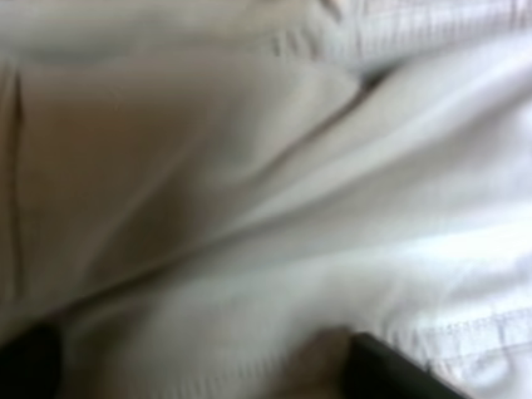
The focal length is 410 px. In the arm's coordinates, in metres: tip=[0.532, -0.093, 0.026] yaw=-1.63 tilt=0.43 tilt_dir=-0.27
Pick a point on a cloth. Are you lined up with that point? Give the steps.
Cloth: pixel (228, 181)
Spot straight below the gripper: (199, 331)
Gap right in the image ≈ 0.008 m
Gap up in the image ≈ 0.040 m
Image right, in the arm's axes = (cos(yaw), sin(yaw)) = (cos(-1.63), sin(-1.63)) = (-0.059, -0.998)
Image up, in the arm's axes = (-sin(yaw), cos(yaw)) = (0.998, -0.059)
Move = gap right × image right + gap up × image up = 0.008 × (-0.059, -0.998) + 0.040 × (0.998, -0.059) = (0.039, -0.010) m
Target = tip + move = (0.532, -0.093) + (0.039, -0.010) = (0.571, -0.103) m
Length of the move = √(0.039² + (-0.010)²) = 0.040 m
Lined up (within 0.02 m)? 0.040 ≥ 0.02, so no
